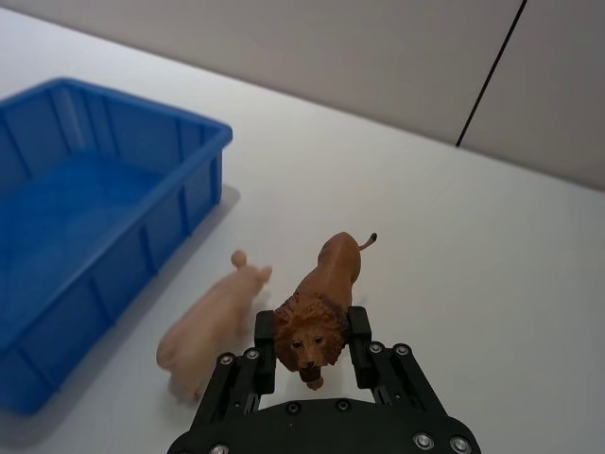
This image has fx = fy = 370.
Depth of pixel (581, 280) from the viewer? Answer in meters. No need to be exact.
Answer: 0.34 m
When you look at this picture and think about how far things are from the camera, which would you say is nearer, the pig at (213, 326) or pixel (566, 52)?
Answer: the pig at (213, 326)
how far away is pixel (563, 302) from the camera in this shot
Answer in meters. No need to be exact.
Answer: 0.32 m
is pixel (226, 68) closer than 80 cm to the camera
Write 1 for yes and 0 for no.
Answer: 1
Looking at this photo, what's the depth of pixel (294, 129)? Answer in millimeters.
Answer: 466 mm
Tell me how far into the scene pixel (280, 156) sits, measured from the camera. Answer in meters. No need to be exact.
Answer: 0.42 m
